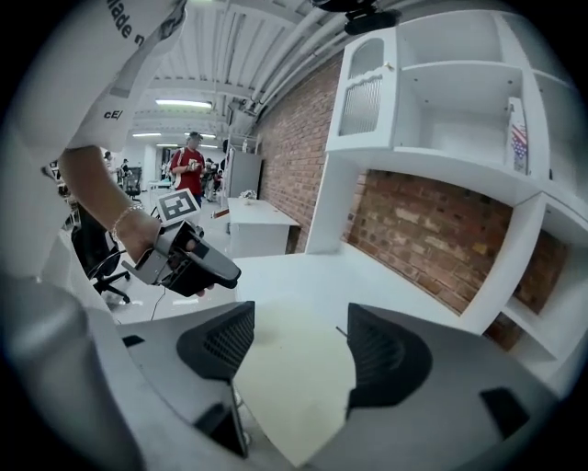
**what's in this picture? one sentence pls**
A wide-angle gripper view of a large white room with a white desk and shelving unit against a brick wall, a person's arm holding a black and grey handheld device on the left, and someone in a red top in the background.

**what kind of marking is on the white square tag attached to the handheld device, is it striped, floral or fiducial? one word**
Fiducial

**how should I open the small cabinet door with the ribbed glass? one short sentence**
Grip its small knob and swing the door open gently so the glass isn't knocked.

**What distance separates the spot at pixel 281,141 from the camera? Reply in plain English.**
The z-distance from the camera to the spot at pixel 281,141 is 67.2 in.

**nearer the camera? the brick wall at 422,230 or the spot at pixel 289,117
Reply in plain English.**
Of the two, the brick wall at 422,230 and the spot at pixel 289,117, the one nearest the camera is the brick wall at 422,230.

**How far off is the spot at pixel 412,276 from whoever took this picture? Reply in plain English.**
Seen from the camera, the spot at pixel 412,276 lies at a depth of 20.2 in.

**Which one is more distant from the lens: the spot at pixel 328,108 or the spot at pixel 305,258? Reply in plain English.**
Comparing the spot at pixel 328,108 with the spot at pixel 305,258, the object at greater depth is the spot at pixel 328,108.

